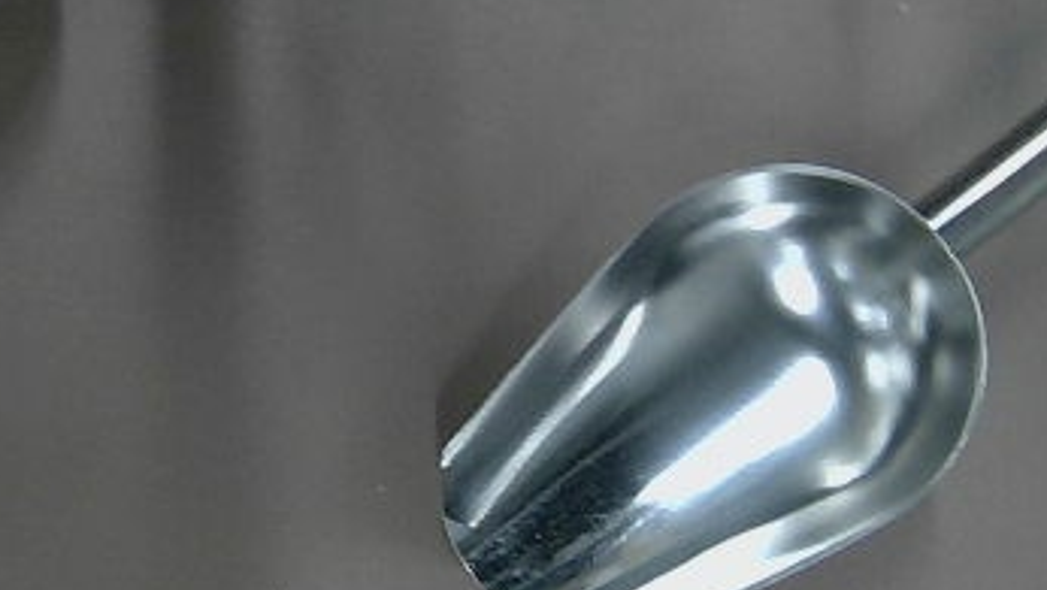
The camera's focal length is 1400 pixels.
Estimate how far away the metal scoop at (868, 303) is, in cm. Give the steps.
Real size ≈ 8.6 cm
Endpoints: (792, 164), (954, 459)
Size in the image = √((954 − 792)² + (459 − 164)²) = 337 px
Distance = focal length × real size / size in the image = 1400 × 8.6 / 337 = 35.7 cm
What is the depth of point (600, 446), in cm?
37.4
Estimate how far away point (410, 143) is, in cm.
40.6
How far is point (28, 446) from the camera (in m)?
0.404
